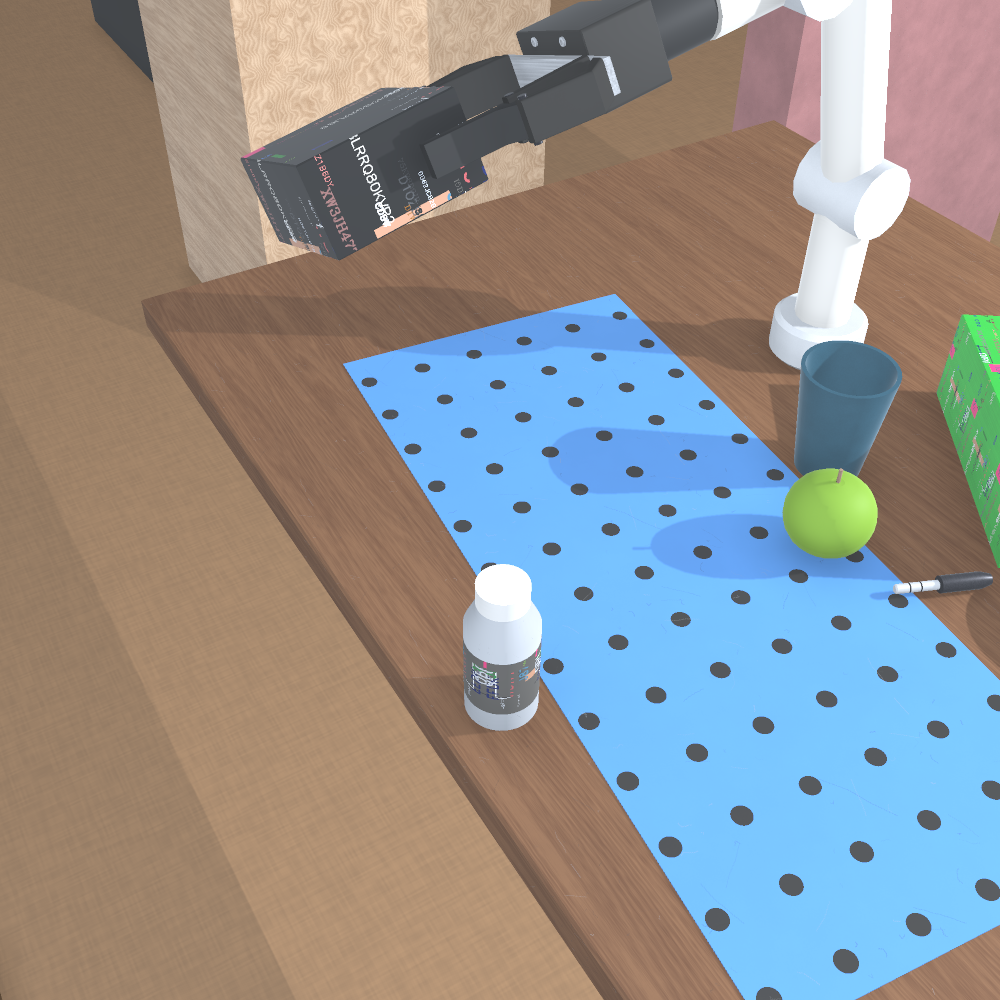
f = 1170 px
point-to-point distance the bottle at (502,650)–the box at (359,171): 0.255 metres
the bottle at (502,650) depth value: 0.623 metres
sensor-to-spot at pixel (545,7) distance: 2.040 metres
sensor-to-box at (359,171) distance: 0.562 metres
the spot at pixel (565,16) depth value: 0.640 metres
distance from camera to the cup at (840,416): 0.779 metres
